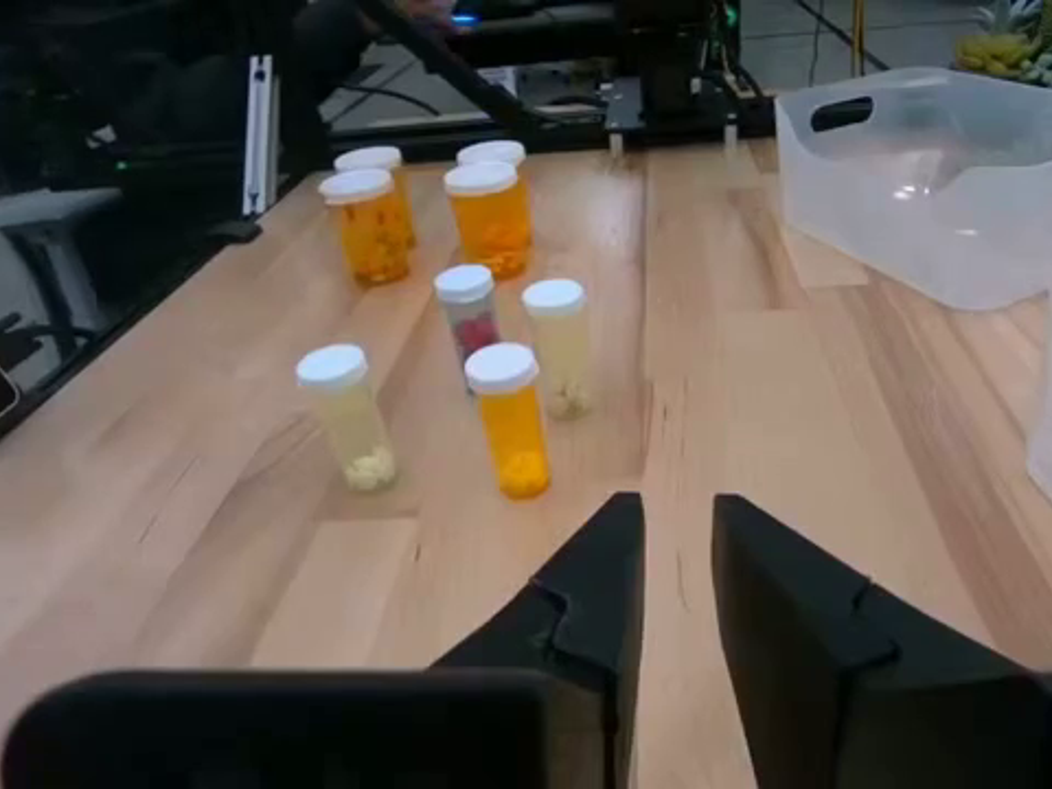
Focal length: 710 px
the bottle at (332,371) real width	22 mm.
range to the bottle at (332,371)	275 mm.
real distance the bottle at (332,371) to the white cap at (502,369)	69 mm.
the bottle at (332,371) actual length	64 mm.
